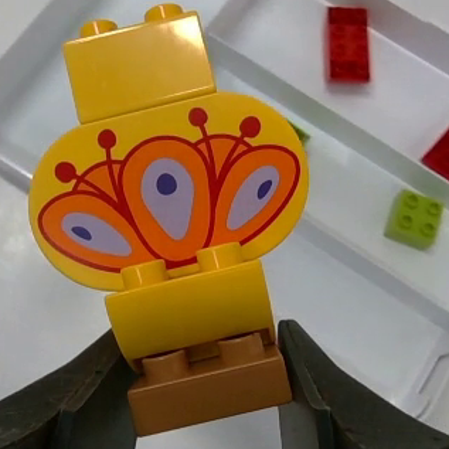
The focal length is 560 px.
Question: Is the yellow brick @ column 138, row 67 too wide to fit between gripper fingers opened all the way to 30 mm? Reply YES or NO.
Answer: NO

Question: To reach the yellow brick @ column 138, row 67, does the orange brick @ column 207, row 385 need to go left or right, judging by the image?
Answer: left

Question: Within the camera frame, is the yellow brick @ column 138, row 67 situated up or down from the orange brick @ column 207, row 385?
Answer: up

